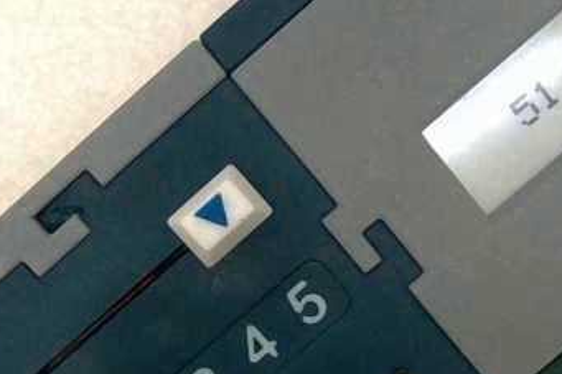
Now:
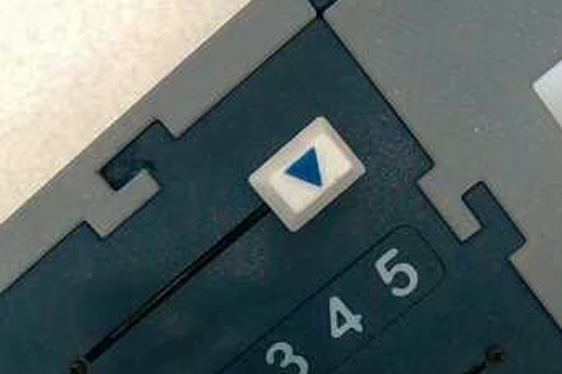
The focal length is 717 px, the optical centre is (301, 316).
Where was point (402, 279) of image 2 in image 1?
[312, 308]
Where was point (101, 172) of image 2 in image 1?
[36, 217]
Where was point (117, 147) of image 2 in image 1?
[51, 195]
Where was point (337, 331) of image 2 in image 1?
[254, 357]
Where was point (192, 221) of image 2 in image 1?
[119, 260]
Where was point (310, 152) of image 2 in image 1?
[216, 197]
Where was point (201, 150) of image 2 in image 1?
[126, 196]
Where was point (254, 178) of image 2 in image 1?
[172, 221]
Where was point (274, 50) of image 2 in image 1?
[189, 107]
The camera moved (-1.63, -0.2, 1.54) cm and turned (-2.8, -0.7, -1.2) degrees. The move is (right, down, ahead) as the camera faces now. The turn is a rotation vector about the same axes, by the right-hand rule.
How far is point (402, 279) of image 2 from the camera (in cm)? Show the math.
In image 1: (312, 308)
Lens distortion: small
With the camera's turn undone = (312, 308) rotated by (2.8, 0.7, 1.2) degrees = (321, 273)
Parallax in x = 321 - 402 = -81 px
Pixels from centre = 321 - 301 = 20 px
Depth = (focal length * move right - pixels from centre * move ahead) / parallax = (717 * (-1.63) - 20 * 1.54) / (-81) = (-1168.71 - 30.8) / (-81) = -1199.51 / (-81) = 14.8 cm
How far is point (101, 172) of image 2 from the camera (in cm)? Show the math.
In image 1: (36, 217)
Lens distortion: small
With the camera's turn undone = (36, 217) rotated by (2.8, 0.7, 1.2) degrees = (46, 176)
Parallax in x = 46 - 101 = -55 px
Pixels from centre = 46 - 301 = -255 px
Depth = (focal length * move right - pixels from centre * move ahead) / parallax = (717 * (-1.63) - (-255) * 1.54) / (-55) = (-1168.71 - (-392.7)) / (-55) = -776.01 / (-55) = 14.1 cm
